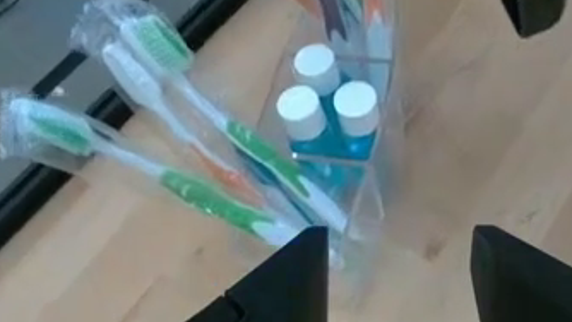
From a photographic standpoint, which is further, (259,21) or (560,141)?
(259,21)

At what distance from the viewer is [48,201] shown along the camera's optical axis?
1.399 feet

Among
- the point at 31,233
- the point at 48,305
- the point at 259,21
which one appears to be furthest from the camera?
the point at 259,21

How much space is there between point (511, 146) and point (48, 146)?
270 mm

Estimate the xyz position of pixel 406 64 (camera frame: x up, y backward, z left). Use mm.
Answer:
(72, -403, -90)

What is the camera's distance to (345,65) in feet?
1.042

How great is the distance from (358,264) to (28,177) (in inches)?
9.76

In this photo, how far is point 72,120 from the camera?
21.9 cm

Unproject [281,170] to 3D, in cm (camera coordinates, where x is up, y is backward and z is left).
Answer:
(-0.5, -28.8, 0.1)

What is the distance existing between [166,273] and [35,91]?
156.7 cm

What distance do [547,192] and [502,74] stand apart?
9.5 centimetres

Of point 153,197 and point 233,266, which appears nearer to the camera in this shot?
point 233,266

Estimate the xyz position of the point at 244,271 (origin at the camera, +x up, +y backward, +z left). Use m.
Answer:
(-0.070, -0.358, 0.025)

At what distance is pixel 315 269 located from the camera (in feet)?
0.286

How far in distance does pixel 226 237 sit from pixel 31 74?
5.365 feet

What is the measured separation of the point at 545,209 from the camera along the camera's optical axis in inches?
12.73

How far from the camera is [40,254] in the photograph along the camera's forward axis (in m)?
0.406

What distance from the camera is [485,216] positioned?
13.07 inches

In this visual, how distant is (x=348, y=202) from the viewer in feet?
0.986

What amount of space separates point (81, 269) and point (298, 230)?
18.2cm

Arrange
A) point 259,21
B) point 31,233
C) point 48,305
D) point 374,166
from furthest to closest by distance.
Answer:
point 259,21, point 31,233, point 48,305, point 374,166

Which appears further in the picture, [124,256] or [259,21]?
[259,21]

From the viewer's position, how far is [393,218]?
1.148 feet
